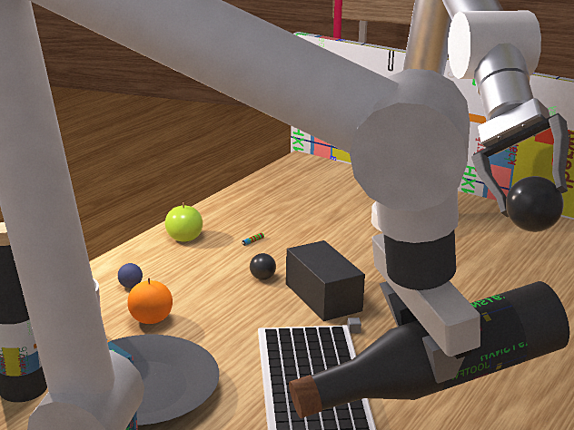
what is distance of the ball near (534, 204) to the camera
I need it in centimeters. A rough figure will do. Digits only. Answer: 101
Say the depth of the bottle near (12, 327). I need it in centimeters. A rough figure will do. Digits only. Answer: 108
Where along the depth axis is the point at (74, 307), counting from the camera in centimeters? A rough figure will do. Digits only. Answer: 76
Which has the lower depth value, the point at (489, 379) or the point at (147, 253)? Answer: point at (489, 379)
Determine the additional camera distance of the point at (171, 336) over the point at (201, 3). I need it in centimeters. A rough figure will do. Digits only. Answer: 61
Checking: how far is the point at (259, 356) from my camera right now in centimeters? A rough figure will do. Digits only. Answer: 123
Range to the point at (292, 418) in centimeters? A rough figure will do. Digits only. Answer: 108
